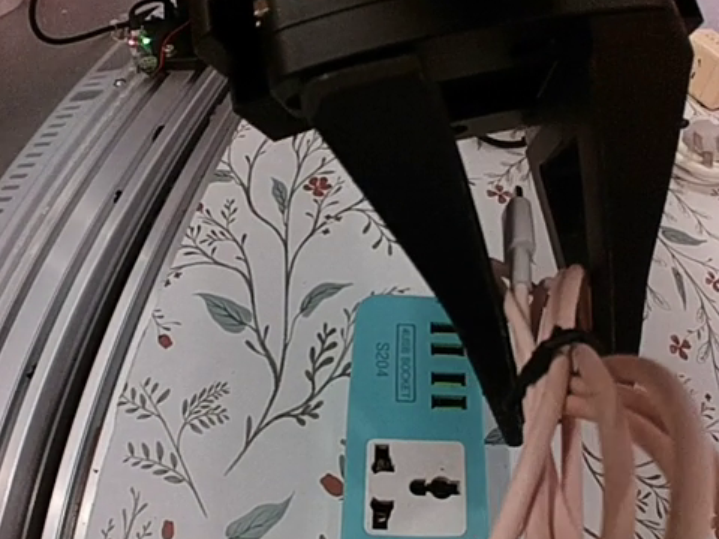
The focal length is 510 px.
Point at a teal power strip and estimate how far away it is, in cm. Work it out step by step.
Pixel: (417, 485)
Opposite edges: (347, 445), (484, 450)
Span in pixels = √((484 - 347)² + (450 - 445)²) = 137 px
True span ≈ 4.8 cm
Distance from the camera = focal length · true span / span in pixels = 510 · 4.8 / 137 = 17.9 cm
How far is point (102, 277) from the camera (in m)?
0.23
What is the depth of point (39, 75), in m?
0.33
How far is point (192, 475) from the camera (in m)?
0.19
